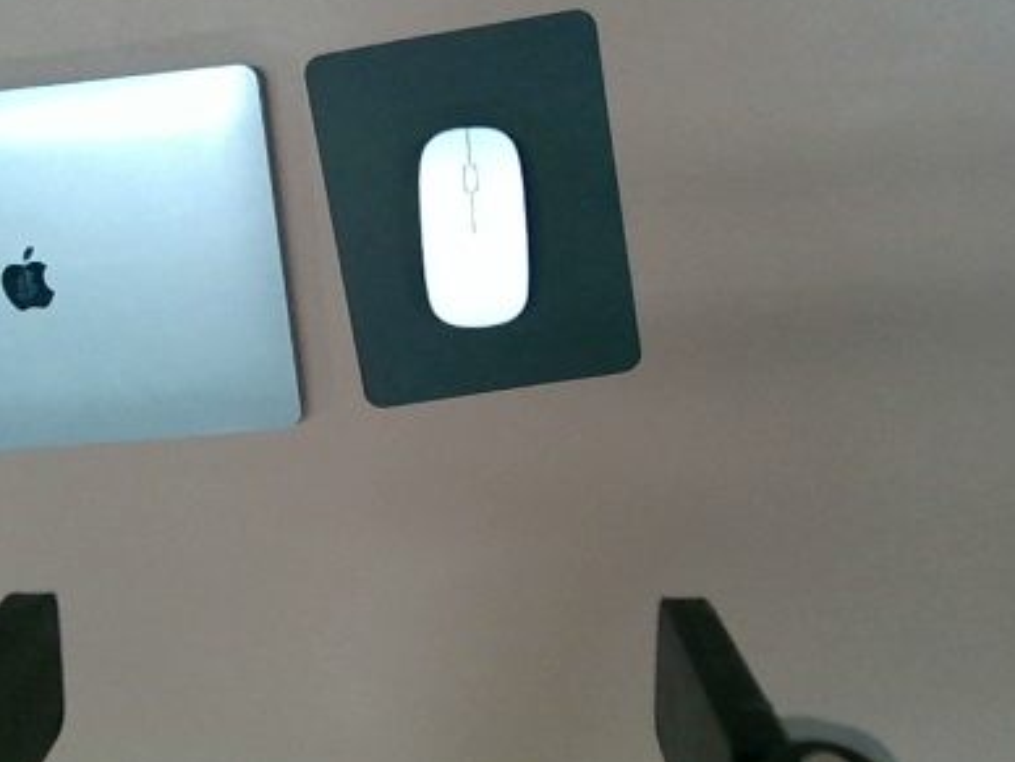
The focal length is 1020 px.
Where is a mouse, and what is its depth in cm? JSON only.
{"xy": [474, 229], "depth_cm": 56.5}
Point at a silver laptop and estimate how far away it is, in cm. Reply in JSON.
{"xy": [22, 268], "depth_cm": 59.2}
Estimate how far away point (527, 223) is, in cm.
57.8
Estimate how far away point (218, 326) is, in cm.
59.4
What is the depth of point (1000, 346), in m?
0.58
